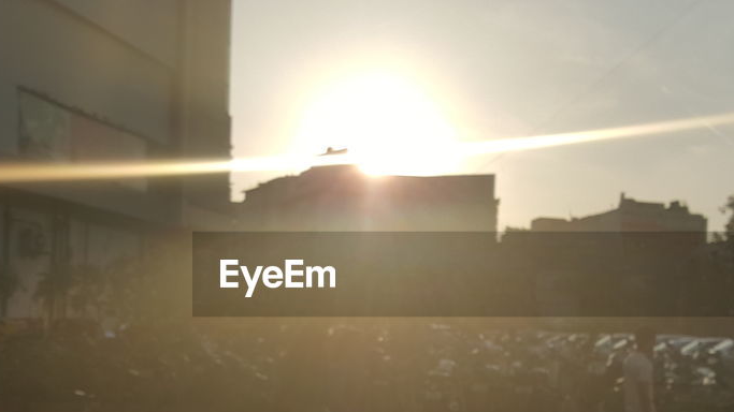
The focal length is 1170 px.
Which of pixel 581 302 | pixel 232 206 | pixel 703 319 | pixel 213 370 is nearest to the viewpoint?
pixel 213 370

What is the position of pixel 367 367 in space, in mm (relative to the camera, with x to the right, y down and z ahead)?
(0, 1319, 9458)

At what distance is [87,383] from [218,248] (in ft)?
22.8

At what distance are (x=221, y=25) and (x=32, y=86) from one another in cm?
1887

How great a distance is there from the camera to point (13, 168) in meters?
38.9

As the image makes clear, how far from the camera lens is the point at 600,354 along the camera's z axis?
25533 millimetres

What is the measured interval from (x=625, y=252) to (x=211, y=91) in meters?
24.3

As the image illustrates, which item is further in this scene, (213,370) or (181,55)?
(181,55)

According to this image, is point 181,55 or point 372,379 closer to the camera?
point 372,379

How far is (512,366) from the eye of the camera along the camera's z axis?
1791 cm

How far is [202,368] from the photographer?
49.8 ft

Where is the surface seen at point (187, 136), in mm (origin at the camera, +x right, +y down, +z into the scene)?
(-8372, -3213, 55028)

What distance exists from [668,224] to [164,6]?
28.2 meters

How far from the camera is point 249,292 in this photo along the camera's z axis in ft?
64.7

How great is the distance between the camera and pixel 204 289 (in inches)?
836

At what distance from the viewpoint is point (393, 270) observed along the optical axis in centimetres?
2726

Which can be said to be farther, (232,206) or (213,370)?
(232,206)

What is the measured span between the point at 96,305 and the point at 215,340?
694 inches

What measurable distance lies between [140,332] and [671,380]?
26.5ft

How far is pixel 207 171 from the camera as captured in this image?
57.7 m

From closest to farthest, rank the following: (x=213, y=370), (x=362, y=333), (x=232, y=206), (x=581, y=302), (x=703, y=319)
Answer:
(x=362, y=333) < (x=213, y=370) < (x=581, y=302) < (x=703, y=319) < (x=232, y=206)

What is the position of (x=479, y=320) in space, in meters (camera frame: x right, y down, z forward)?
(3.26, 3.31, 33.51)

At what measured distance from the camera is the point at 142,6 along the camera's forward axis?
49.8 m
